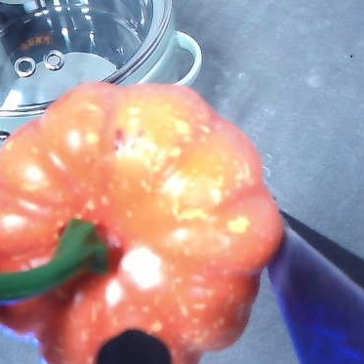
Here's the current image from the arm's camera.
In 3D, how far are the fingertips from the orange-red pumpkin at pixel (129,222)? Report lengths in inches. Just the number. 1.4
